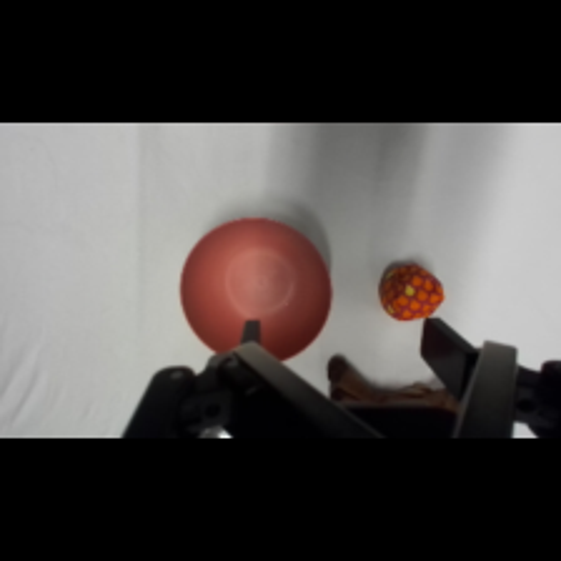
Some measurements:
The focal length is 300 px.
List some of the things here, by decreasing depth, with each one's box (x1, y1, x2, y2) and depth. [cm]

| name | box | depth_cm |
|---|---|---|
| brown object | [328, 356, 458, 413] | 39.6 |
| red bowl | [180, 218, 331, 361] | 39.4 |
| orange patterned ball | [381, 265, 446, 321] | 33.7 |

